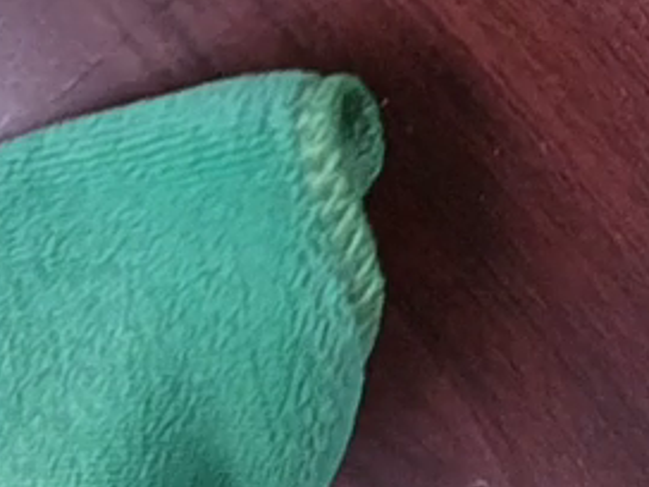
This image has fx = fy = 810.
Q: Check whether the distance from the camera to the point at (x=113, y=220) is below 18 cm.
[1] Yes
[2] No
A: 1
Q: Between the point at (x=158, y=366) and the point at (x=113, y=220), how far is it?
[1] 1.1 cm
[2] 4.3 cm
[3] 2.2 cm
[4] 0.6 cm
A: 3
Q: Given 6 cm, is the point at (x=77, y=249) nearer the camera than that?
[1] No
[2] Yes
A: 1
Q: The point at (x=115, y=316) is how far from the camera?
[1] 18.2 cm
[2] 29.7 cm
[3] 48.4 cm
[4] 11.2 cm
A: 4
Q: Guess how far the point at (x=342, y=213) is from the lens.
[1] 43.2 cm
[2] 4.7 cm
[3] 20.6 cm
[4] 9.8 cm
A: 4
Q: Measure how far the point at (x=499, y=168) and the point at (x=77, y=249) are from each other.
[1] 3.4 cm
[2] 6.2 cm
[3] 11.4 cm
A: 2
